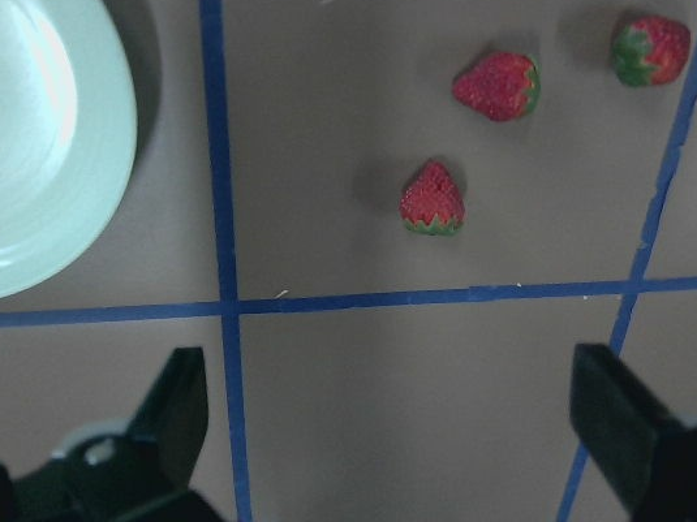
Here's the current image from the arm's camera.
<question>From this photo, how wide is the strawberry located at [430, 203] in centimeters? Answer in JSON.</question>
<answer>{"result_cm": 3.2}</answer>
